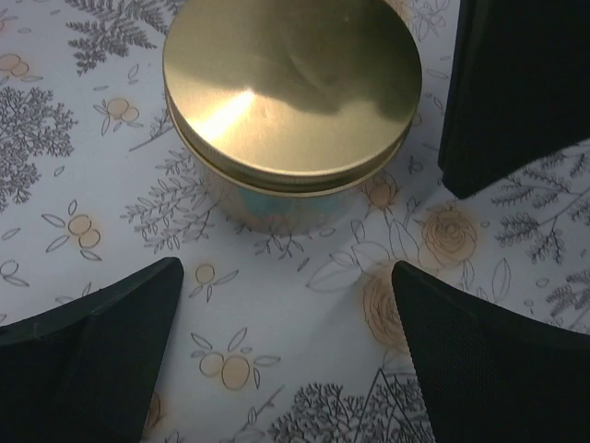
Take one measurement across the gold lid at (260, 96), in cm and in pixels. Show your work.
Physical size ≈ 7.6 cm
Endpoints: (168, 96), (418, 96)
Size in pixels = 418 - 168 = 250 px
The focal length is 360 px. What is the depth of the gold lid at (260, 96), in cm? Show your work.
Depth = focal length * physical size / size in pixels = 360 * 7.6 / 250 = 10.9 cm
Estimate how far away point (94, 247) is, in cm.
15.3
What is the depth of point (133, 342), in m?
0.106
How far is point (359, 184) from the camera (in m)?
0.113
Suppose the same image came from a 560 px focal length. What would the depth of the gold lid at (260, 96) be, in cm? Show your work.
Depth = focal length * physical size / size in pixels = 560 * 7.6 / 250 = 17.0 cm
